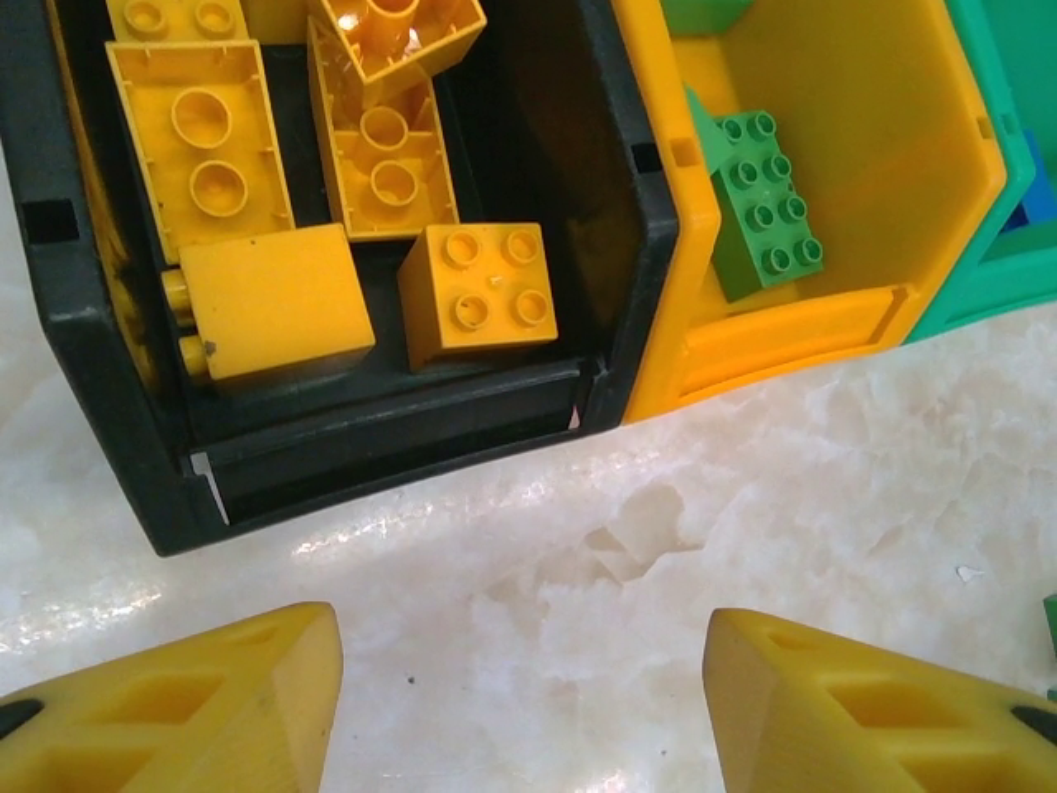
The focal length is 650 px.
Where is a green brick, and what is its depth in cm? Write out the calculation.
Pixel: (768, 246)
Opposite edges: (722, 118), (777, 284)
Size in the image = sqrt((777 - 722)^2 + (284 - 118)^2) = 175 px
Physical size ≈ 6.2 cm
Depth = focal length * physical size / size in the image = 650 * 6.2 / 175 = 23.0 cm
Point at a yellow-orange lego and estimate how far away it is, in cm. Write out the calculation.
Pixel: (474, 281)
Opposite edges: (464, 226), (484, 350)
Size in the image = sqrt((484 - 464)^2 + (350 - 226)^2) = 126 px
Physical size ≈ 3.1 cm
Depth = focal length * physical size / size in the image = 650 * 3.1 / 126 = 16.0 cm
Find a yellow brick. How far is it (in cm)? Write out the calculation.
Pixel: (273, 301)
Opposite edges: (176, 318), (361, 289)
Size in the image = sqrt((361 - 176)^2 + (318 - 289)^2) = 187 px
Physical size ≈ 4.4 cm
Depth = focal length * physical size / size in the image = 650 * 4.4 / 187 = 15.3 cm
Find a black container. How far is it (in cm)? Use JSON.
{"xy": [549, 136], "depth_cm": 16.6}
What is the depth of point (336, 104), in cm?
17.7
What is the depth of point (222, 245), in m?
0.149
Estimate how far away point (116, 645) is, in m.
0.159
